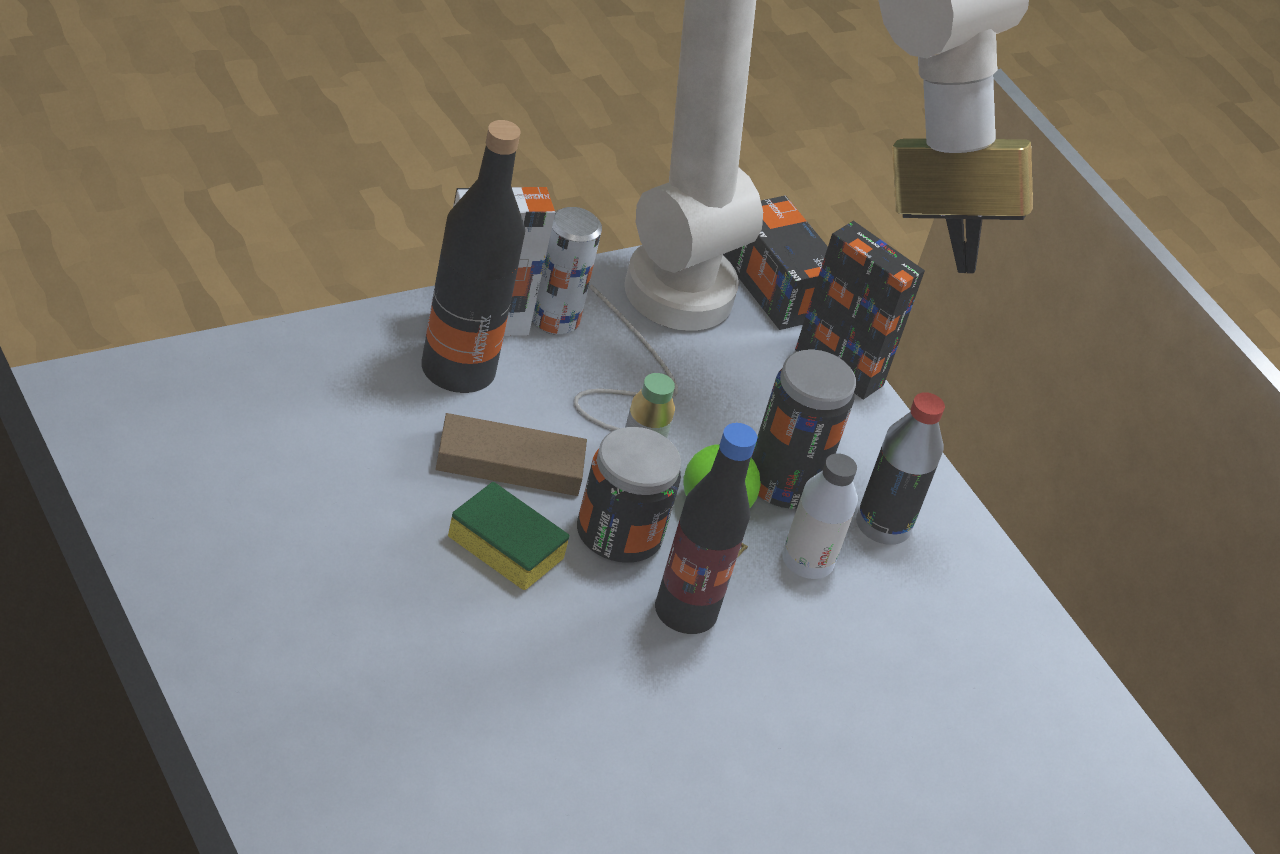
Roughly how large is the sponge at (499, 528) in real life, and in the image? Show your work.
Physical size: about 10.2 cm
Opposite edges: (464, 503), (552, 566)
Size in pixels = sqrt((552 - 464)^2 + (566 - 503)^2) = 108 px
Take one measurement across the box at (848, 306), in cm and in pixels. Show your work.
Physical size: about 10.2 cm
Opposite edges: (813, 294), (904, 326)
Size in pixels = sqrt((904 - 813)^2 + (326 - 294)^2) = 96 px
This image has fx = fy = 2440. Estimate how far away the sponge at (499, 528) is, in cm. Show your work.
Depth = focal length * physical size / size in pixels = 2440 * 10.2 / 108 = 230.4 cm
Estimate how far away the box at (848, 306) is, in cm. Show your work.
Depth = focal length * physical size / size in pixels = 2440 * 10.2 / 96 = 259.2 cm
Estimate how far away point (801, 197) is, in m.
4.01
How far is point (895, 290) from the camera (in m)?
2.44
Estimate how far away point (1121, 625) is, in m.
2.73
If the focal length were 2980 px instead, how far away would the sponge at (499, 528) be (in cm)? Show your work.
Depth = focal length * physical size / size in pixels = 2980 * 10.2 / 108 = 281.4 cm
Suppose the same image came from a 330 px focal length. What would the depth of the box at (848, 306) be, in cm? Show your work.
Depth = focal length * physical size / size in pixels = 330 * 10.2 / 96 = 35.1 cm
